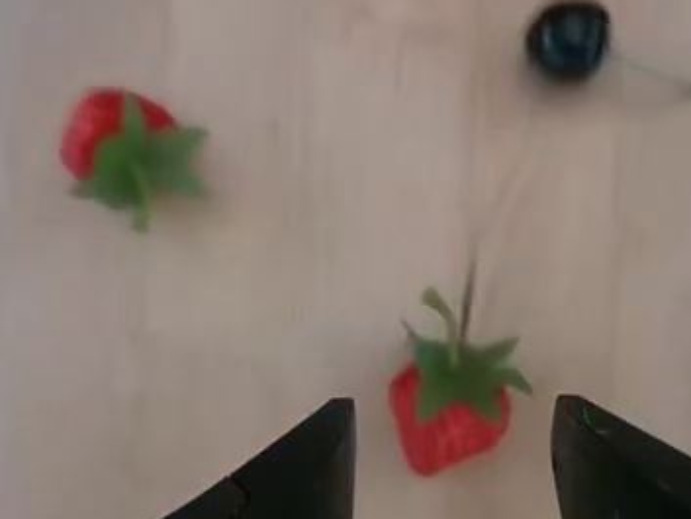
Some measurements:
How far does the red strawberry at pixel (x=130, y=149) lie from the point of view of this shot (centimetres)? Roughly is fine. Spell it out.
seventeen centimetres
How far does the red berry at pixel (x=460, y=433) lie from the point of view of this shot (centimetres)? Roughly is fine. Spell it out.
sixteen centimetres
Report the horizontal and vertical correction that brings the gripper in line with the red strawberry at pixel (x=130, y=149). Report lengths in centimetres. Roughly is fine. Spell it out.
left by eight centimetres, then up by four centimetres
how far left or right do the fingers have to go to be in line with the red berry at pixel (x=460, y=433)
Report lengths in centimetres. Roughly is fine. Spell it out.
right by one centimetre
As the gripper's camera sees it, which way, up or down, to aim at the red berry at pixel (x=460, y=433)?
down
